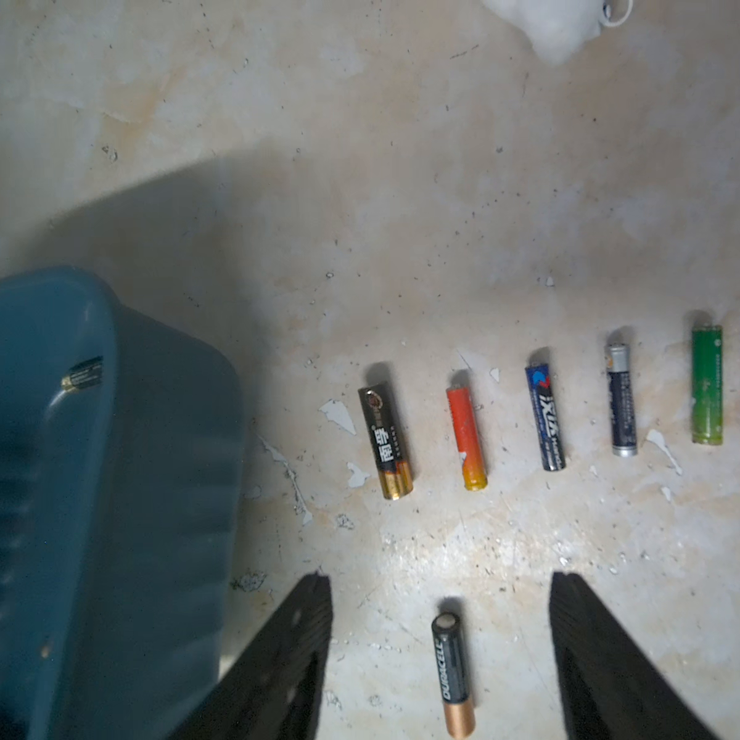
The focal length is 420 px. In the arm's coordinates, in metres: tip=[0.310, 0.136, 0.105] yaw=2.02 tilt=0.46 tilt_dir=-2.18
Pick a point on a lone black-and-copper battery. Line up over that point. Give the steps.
Lone black-and-copper battery: at (452, 673)
Where the gripper would land: (481, 475)
Offset right in the image ≈ -0.011 m
Offset up in the image ≈ -0.086 m
Image right, in the arm's axes = (cos(yaw), sin(yaw)) = (cos(2.02), sin(2.02)) = (-0.434, 0.901)
Image up, in the arm's axes = (-sin(yaw), cos(yaw)) = (-0.901, -0.434)
Move = offset right × image right + offset up × image up = -0.011 × (-0.434, 0.901) + (-0.086) × (-0.901, -0.434) = (0.082, 0.027) m
New position = tip + move = (0.310, 0.136) + (0.082, 0.027) = (0.392, 0.163) m
Length of the move = √(0.082² + 0.027²) = 0.086 m
Lined up before the move (within 0.02 m)? 0.086 ≥ 0.02, so no
